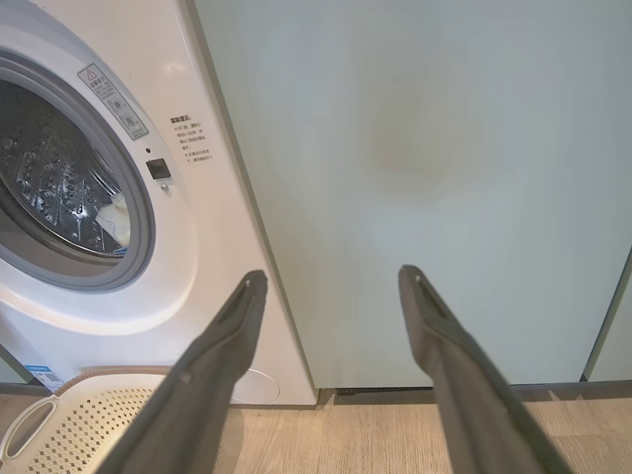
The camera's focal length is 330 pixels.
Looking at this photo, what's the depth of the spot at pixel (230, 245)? I'd say 38.8 centimeters.
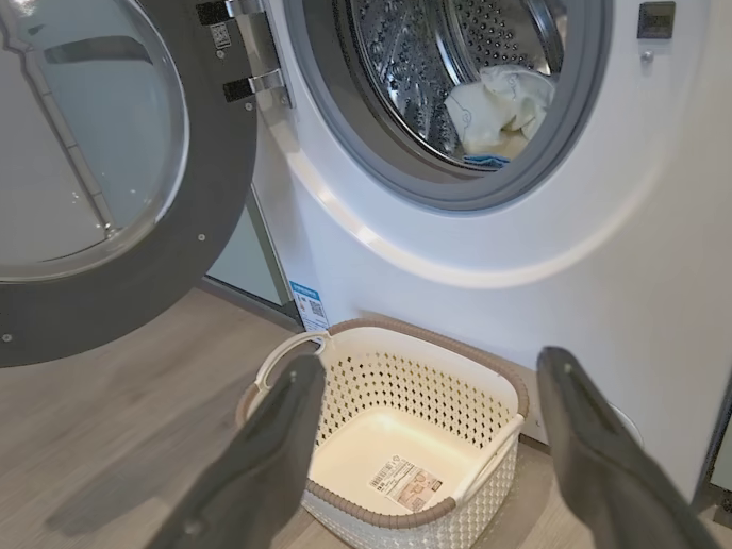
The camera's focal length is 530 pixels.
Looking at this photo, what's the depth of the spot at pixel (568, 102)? I'd say 37.0 centimeters.
